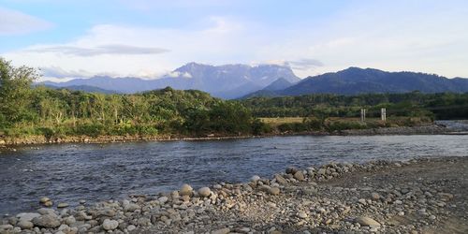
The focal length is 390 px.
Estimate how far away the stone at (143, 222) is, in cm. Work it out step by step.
Edges: (137, 221), (150, 221)
Real span ≈ 34.1 cm
Apparent span = 150 - 137 = 13 px
Distance from the camera = focal length * real span / apparent span = 390 * 34.1 / 13 = 1023.0 cm
